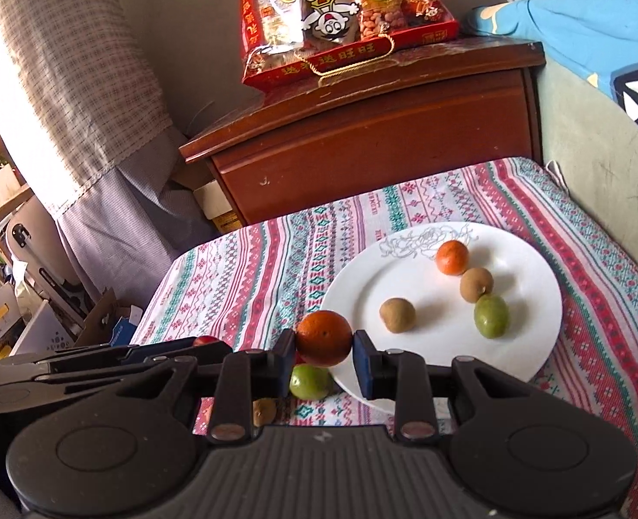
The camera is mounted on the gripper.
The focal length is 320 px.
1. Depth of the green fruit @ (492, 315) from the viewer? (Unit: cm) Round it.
20 cm
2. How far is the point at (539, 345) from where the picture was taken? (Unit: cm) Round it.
18 cm
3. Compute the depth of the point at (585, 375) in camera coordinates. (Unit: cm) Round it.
15 cm
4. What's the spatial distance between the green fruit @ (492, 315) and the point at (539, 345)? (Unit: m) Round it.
0.04 m
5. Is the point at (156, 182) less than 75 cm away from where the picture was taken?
yes
